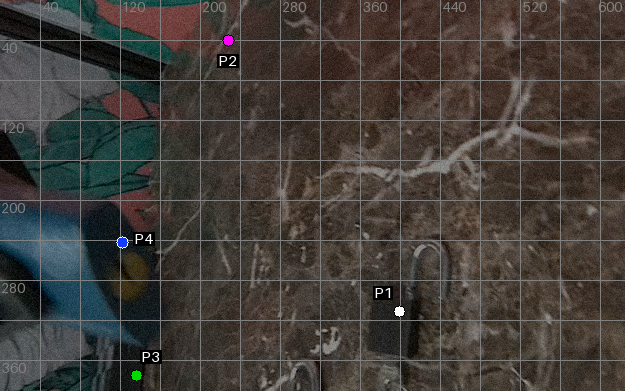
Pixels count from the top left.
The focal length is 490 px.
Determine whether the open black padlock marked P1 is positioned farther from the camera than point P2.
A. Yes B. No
B. No
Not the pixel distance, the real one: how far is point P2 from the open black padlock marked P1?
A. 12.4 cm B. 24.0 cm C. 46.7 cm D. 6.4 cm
C. 46.7 cm
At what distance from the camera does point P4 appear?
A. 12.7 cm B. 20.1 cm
A. 12.7 cm
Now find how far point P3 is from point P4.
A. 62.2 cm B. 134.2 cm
A. 62.2 cm
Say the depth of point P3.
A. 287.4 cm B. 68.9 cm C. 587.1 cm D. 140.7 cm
B. 68.9 cm
